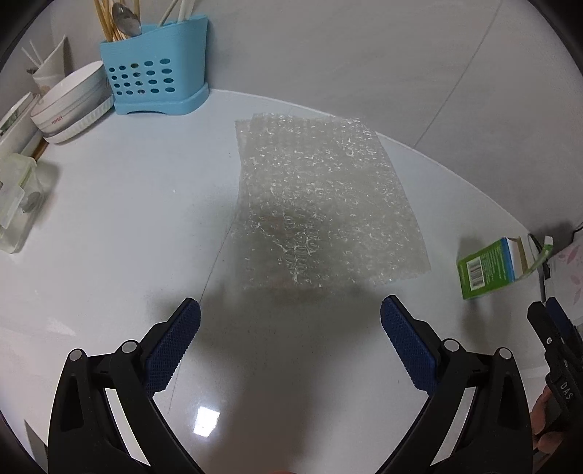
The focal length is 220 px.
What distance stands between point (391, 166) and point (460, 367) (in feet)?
0.845

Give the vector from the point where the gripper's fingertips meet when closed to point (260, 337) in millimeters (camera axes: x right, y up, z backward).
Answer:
(-21, -36, -20)

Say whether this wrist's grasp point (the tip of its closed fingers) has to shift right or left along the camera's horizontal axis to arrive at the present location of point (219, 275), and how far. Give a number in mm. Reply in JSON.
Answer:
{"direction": "left", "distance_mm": 53}

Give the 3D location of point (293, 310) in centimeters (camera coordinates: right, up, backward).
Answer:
(0.3, -5.3, -16.3)

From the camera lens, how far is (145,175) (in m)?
0.192

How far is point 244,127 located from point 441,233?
0.880 ft

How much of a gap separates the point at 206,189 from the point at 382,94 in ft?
0.807

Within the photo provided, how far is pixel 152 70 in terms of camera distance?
0.175 meters

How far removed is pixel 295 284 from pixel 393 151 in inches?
9.19

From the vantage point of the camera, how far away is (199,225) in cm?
18.0

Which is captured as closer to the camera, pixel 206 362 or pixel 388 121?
pixel 206 362

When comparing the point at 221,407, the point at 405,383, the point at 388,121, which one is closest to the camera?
the point at 221,407

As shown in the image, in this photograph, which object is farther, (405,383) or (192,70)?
(192,70)

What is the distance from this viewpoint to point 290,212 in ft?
0.649

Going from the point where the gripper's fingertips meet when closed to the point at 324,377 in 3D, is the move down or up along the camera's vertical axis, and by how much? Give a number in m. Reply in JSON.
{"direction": "down", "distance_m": 0.068}

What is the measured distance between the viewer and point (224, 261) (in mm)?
171

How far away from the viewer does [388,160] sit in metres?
0.259

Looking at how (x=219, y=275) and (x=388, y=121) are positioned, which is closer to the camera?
(x=219, y=275)

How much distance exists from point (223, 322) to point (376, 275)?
0.438ft

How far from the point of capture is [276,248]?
0.597 ft

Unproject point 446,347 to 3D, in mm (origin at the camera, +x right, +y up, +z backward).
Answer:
(57, -39, -61)

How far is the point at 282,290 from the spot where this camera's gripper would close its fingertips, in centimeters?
3.8

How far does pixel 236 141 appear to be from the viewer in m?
0.229

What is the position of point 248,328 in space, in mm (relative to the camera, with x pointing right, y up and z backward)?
(-30, -64, -152)

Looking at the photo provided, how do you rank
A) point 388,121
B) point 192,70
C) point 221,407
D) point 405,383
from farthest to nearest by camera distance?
point 388,121 → point 192,70 → point 405,383 → point 221,407

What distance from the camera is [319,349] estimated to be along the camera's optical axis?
6.03 inches

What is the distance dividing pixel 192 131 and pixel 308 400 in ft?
0.965
